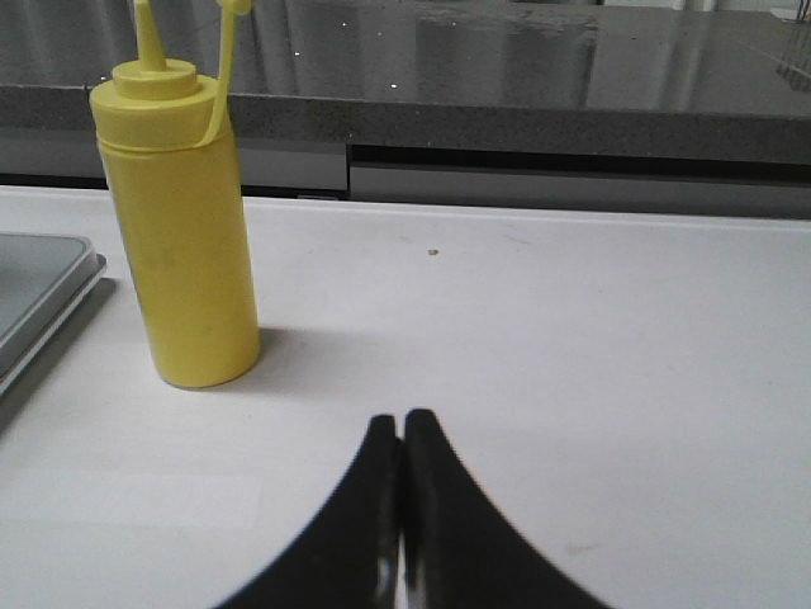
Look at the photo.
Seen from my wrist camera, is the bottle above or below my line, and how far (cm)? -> 3.1 up
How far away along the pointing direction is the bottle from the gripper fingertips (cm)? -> 18.9
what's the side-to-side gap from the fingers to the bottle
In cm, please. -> 11.0 left
